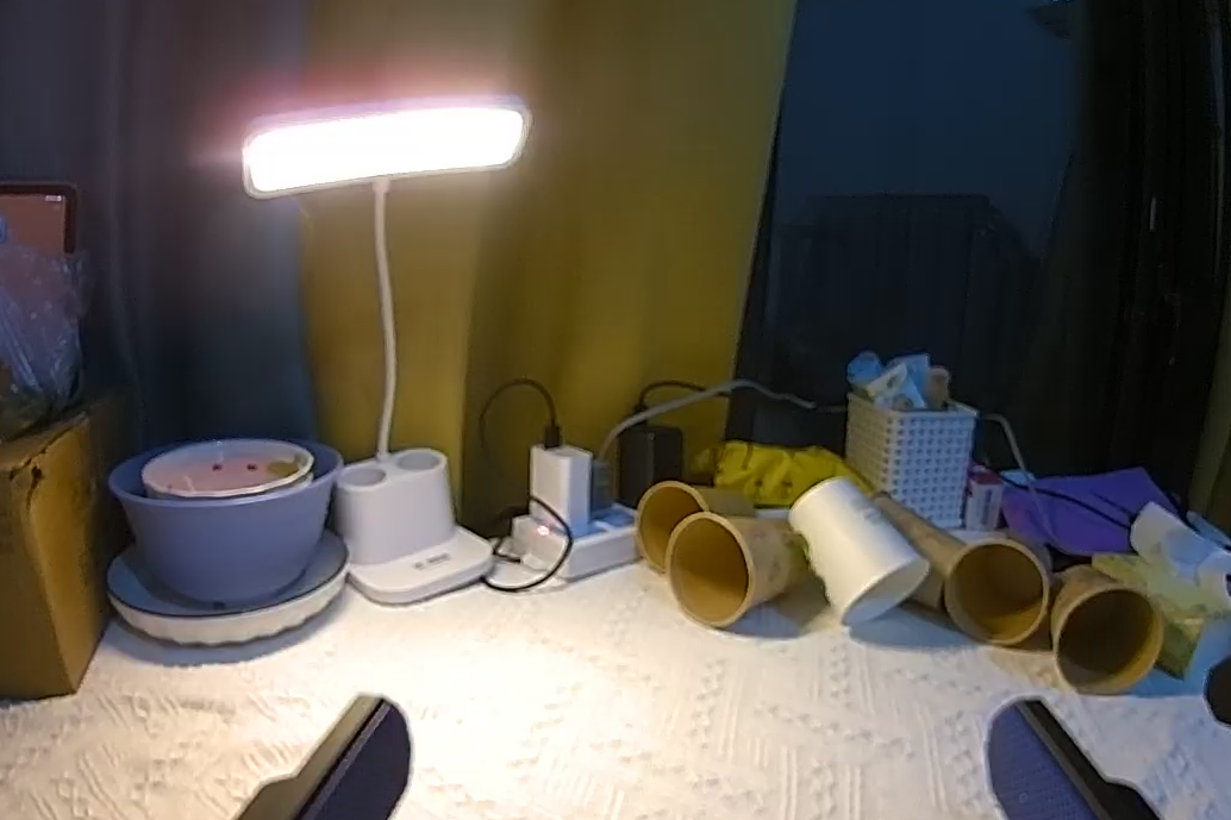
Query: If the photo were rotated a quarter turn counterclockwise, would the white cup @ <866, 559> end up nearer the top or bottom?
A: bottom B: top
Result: B
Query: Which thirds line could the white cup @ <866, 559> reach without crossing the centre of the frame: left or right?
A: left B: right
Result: B
